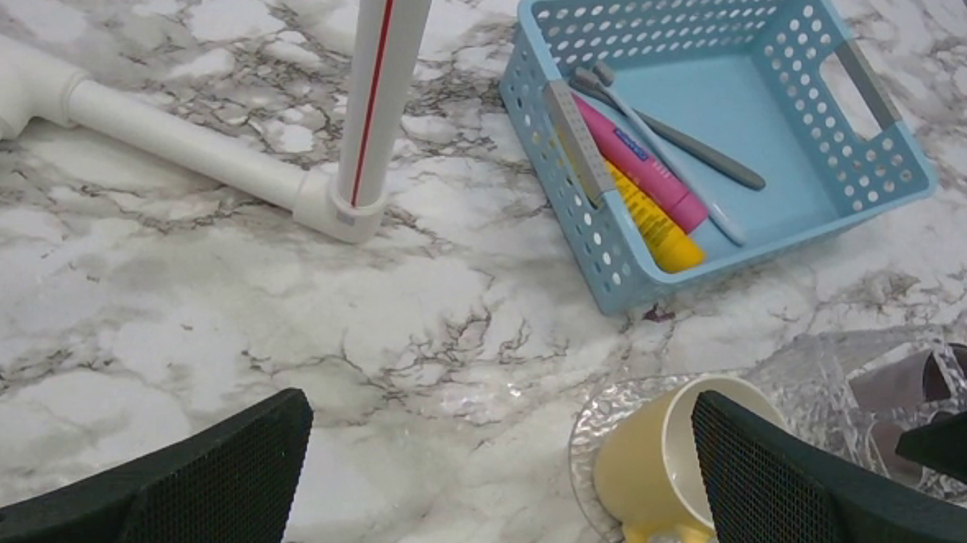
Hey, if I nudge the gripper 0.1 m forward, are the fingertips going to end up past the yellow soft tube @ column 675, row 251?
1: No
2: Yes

1

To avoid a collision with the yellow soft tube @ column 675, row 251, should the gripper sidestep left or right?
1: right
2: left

2

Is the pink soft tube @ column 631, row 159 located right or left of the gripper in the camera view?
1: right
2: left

1

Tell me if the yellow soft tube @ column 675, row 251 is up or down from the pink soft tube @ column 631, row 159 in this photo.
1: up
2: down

2

